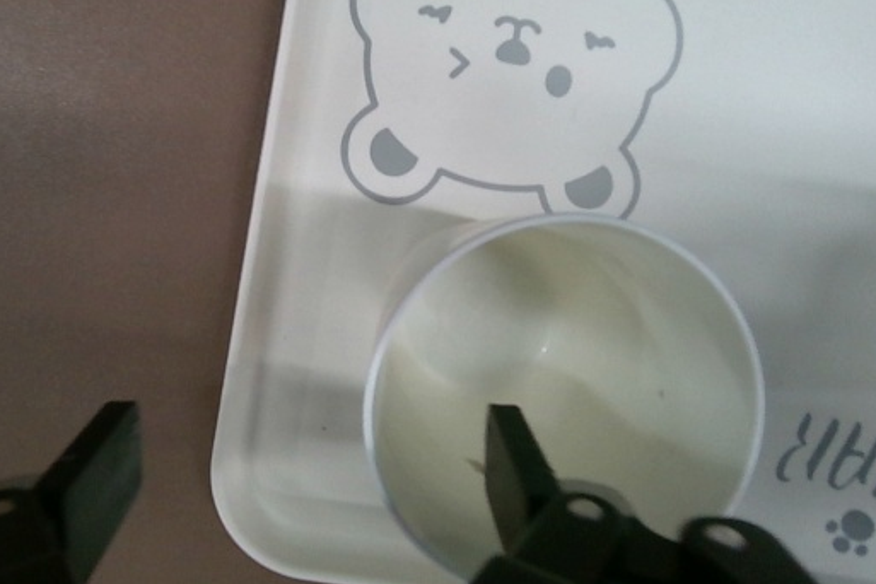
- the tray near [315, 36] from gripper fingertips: 11.7 cm
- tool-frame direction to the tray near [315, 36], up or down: up
